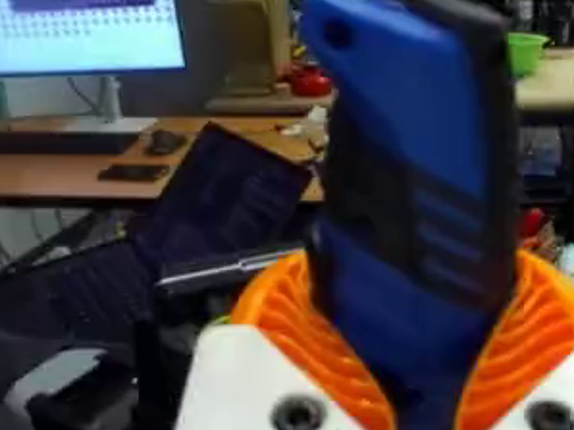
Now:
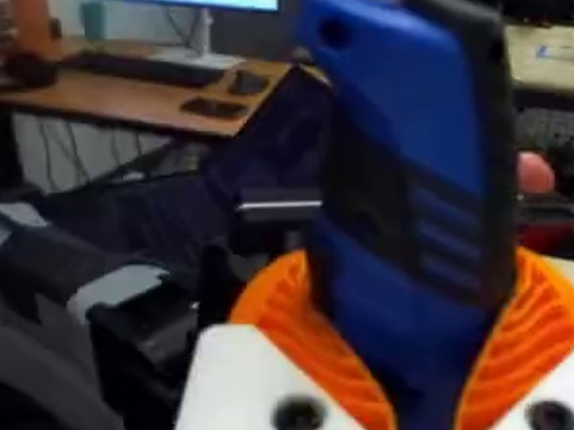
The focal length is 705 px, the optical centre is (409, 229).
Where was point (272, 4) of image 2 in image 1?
[178, 61]
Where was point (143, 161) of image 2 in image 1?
[67, 234]
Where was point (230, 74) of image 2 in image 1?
[145, 136]
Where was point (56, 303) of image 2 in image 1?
out of view
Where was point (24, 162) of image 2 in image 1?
out of view
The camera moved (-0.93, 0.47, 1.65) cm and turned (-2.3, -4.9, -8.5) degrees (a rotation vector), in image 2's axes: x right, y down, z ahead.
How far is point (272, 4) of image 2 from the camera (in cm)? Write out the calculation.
Same point in image 1: (178, 61)
Lens distortion: small
Corrected for the turn = (178, 61) rotated by (2.3, 4.9, 8.5) degrees = (270, 7)
Parallax in y = 7 - 4 = 3 px, too small to triangulate
Estimated depth ~ 175.2 cm
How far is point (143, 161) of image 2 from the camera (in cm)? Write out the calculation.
Same point in image 1: (67, 234)
Lens distortion: small
Corrected for the turn = (67, 234) rotated by (2.3, 4.9, 8.5) degrees = (143, 162)
Parallax in y = 162 - 161 = 1 px, too small to triangulate
Estimated depth ~ 294.2 cm
